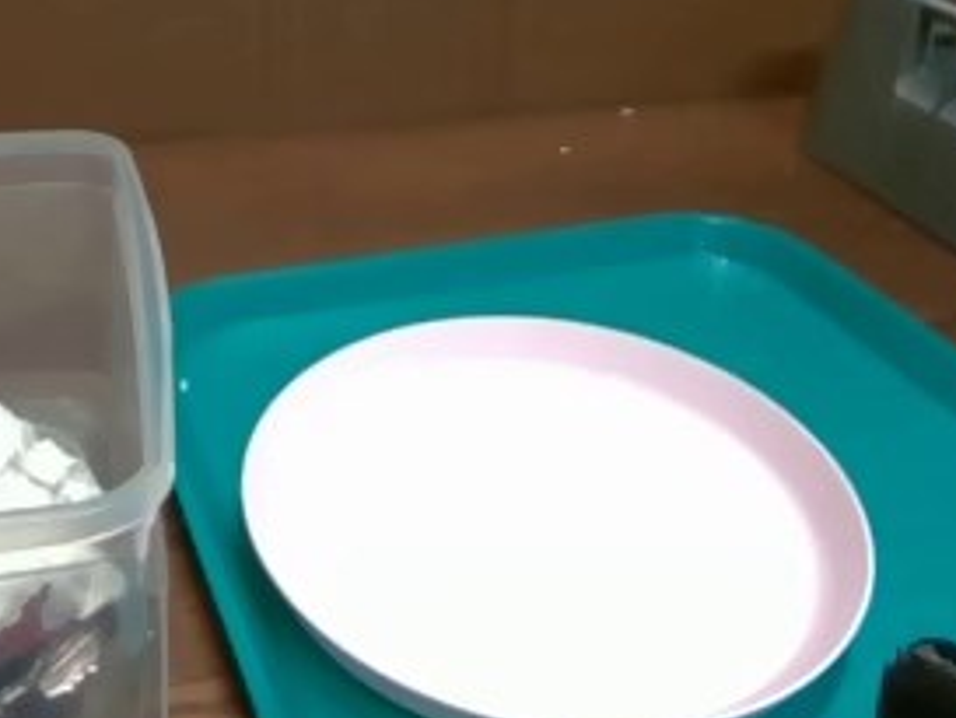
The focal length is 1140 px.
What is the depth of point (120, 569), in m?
0.219
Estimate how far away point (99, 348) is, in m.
0.386
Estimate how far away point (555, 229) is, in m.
0.544
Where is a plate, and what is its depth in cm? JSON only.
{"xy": [558, 523], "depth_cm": 35.8}
